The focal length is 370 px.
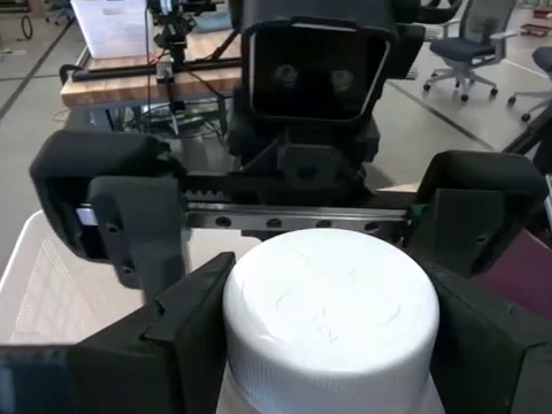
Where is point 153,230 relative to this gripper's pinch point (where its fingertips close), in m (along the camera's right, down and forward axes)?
(-0.060, -0.011, 0.028)

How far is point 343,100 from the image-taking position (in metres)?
0.144

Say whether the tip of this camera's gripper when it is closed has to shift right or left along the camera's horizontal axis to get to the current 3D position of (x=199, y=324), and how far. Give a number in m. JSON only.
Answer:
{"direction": "left", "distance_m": 0.031}

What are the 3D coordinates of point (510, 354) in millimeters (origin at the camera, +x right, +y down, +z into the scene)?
(41, 26, 62)

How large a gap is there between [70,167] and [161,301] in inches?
3.19

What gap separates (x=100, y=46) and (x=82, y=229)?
5.605ft

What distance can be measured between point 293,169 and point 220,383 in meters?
0.081

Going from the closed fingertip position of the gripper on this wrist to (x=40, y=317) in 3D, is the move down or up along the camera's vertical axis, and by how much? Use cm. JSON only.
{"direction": "down", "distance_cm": 7.6}

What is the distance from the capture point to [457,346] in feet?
0.255

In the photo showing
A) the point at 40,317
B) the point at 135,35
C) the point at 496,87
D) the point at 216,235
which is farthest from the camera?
the point at 496,87

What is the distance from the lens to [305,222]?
154mm

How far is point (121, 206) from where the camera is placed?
133mm

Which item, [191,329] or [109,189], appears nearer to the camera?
[191,329]

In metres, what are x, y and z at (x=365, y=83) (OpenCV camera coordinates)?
(0.033, -0.046, 0.137)

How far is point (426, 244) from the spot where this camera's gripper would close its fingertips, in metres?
0.055

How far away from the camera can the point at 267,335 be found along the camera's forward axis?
0.243 ft

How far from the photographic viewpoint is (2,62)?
409.9 centimetres

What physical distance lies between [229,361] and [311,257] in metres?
0.031

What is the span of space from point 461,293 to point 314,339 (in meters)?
0.034

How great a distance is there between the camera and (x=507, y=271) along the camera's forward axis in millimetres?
495

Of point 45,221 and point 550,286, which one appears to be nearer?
point 45,221

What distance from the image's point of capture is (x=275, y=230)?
0.158 meters

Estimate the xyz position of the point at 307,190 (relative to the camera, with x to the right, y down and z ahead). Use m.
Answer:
(0.013, -0.007, 0.153)

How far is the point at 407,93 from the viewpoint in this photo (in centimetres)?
364.6

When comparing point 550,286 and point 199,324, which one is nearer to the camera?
point 199,324

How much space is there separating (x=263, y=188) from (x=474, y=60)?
4163 millimetres

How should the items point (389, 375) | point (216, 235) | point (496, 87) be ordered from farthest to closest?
point (496, 87)
point (216, 235)
point (389, 375)
